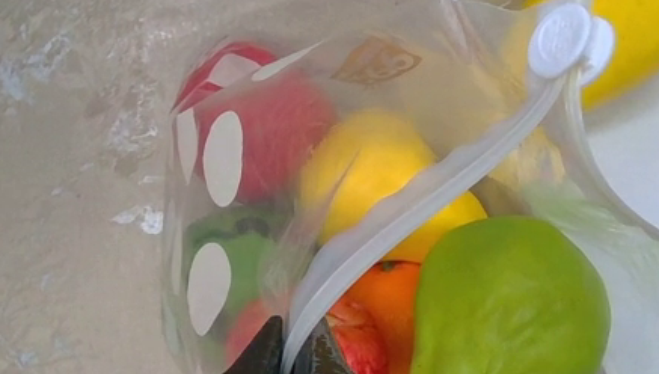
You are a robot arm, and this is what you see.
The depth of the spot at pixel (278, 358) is 109mm.
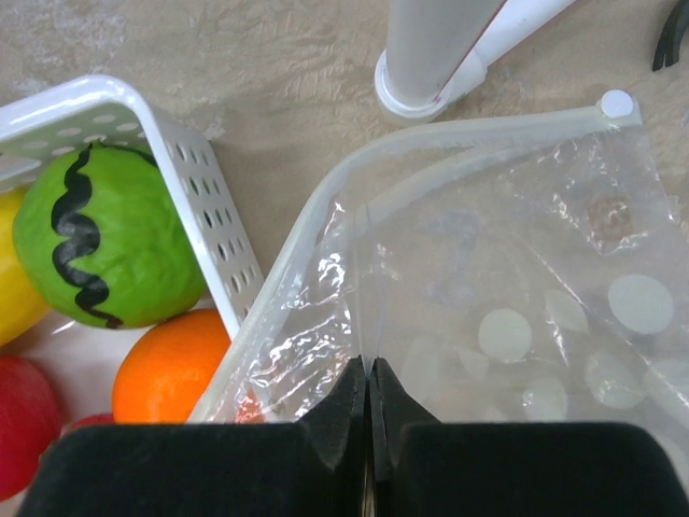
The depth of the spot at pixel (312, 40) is 237mm.
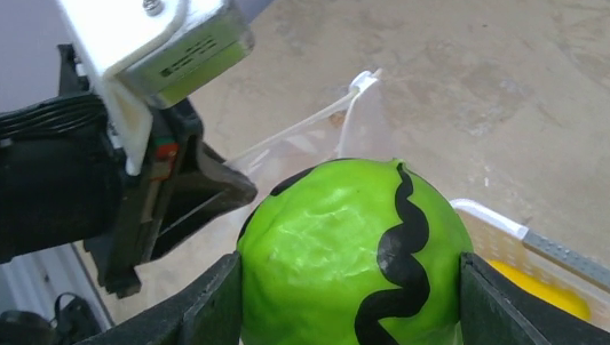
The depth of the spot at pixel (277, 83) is 637mm.
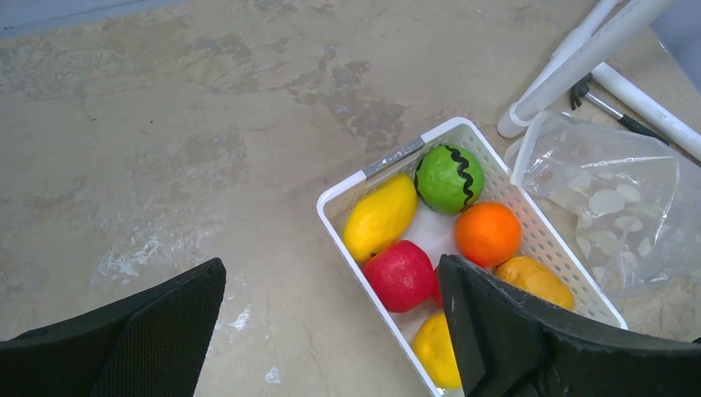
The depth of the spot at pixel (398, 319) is 416mm.
